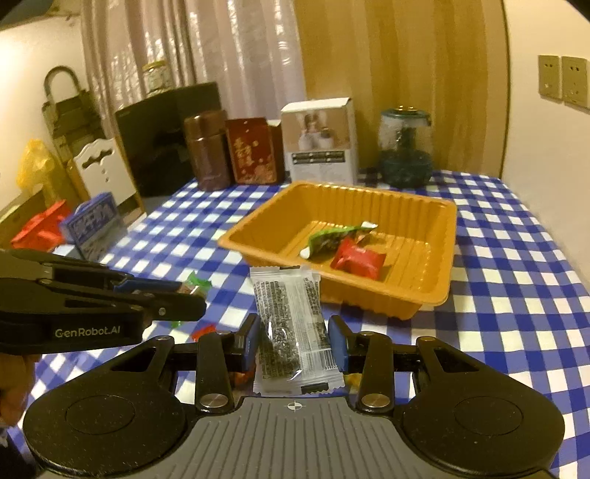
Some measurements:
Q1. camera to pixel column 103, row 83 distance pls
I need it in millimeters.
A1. 1440 mm

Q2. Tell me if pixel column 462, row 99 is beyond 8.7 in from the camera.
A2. Yes

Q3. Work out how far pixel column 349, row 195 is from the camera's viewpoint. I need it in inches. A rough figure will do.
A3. 17 in

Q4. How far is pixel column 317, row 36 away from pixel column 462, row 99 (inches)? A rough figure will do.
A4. 14 in

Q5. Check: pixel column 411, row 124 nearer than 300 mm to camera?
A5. No

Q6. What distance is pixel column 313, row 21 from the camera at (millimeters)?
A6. 457 mm

